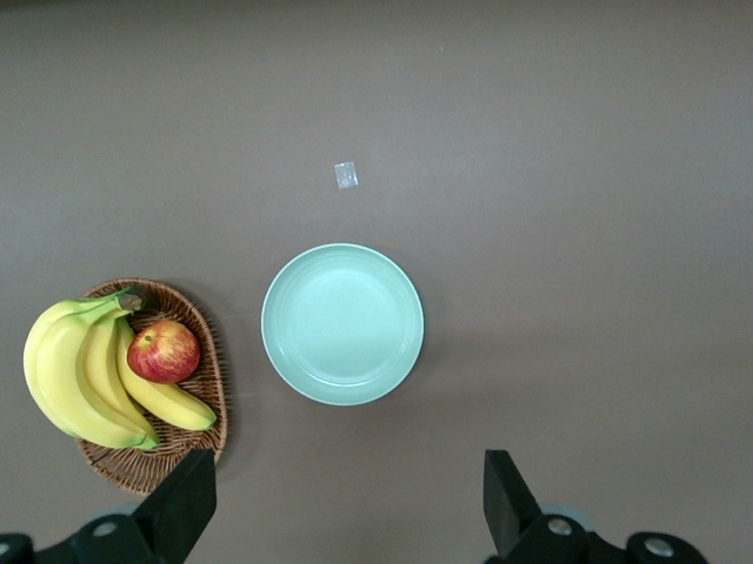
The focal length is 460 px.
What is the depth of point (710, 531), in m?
0.56
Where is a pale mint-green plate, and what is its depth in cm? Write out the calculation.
Location: (341, 311)
Endpoints: (261, 324), (422, 324)
Span in pixels = 422 − 261 = 161 px
Real span ≈ 19.8 cm
Depth = focal length × real span ÷ span in pixels = 460 × 19.8 ÷ 161 = 56.6 cm
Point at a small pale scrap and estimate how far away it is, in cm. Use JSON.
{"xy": [346, 169], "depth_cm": 55.6}
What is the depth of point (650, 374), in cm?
55.1
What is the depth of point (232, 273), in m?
0.58
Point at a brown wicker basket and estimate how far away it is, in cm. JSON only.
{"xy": [137, 470], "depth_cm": 58.4}
